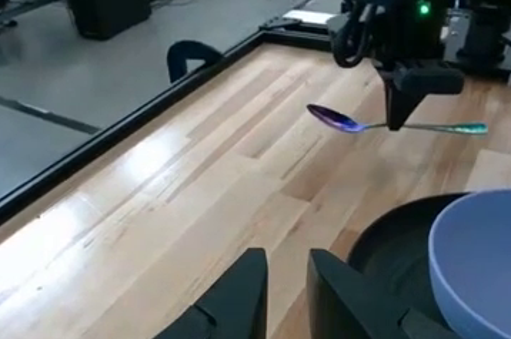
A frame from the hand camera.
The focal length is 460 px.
[INFO] end effector tip to the black plate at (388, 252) distance: 30.5 cm
